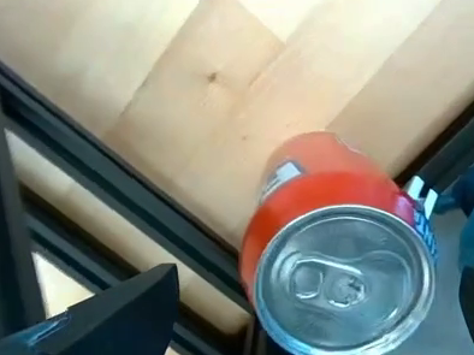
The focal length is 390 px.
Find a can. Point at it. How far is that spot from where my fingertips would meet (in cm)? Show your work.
Where the fingertips would meet: pixel (306, 282), depth ≈ 11.0 cm
Can: pixel (337, 250), depth ≈ 11.2 cm
Forward = object depth − fingertip depth = 11.2 − 11.0 = 0.2 cm
Right of the fingertips ≈ 0.9 cm
Down from the fingertips ≈ -0.9 cm
Straight-line distance = √(forward² + right² + down²) = √(0.2² + 0.9² + (-0.9)²) = 1.3 cm
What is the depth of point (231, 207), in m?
0.24
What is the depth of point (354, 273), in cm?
11.4
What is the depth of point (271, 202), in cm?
12.3
